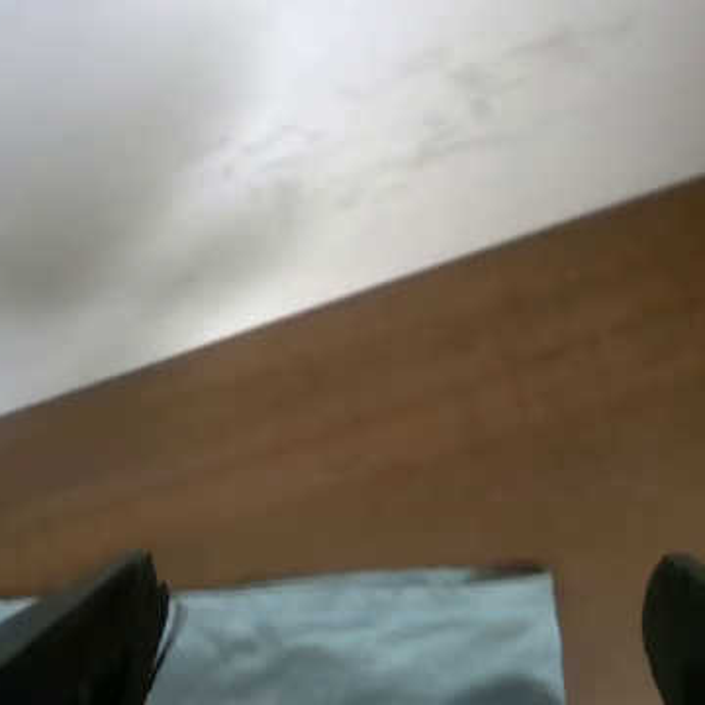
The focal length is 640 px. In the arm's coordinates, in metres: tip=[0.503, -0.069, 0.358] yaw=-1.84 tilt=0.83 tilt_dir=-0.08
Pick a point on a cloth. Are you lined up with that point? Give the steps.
Cloth: pixel (404, 637)
Going straight down, the gripper lands at: (513, 602)
Error right in the picture ≈ -0.076 m
Error up in the picture ≈ -0.023 m
Picture right, in the arm's axes = (cos(yaw), sin(yaw)) = (cos(-1.84), sin(-1.84)) = (-0.266, -0.964)
Picture up, in the arm's axes = (-sin(yaw), cos(yaw)) = (0.964, -0.266)
Move = error right × picture right + error up × picture up = -0.076 × (-0.266, -0.964) + (-0.023) × (0.964, -0.266) = (-0.002, 0.079) m
New position = tip + move = (0.503, -0.069) + (-0.002, 0.079) = (0.501, 0.010) m
Distance to move = √((-0.002)² + 0.079²) = 0.079 m
Lined up (within 0.02 m)? 0.079 ≥ 0.02, so no
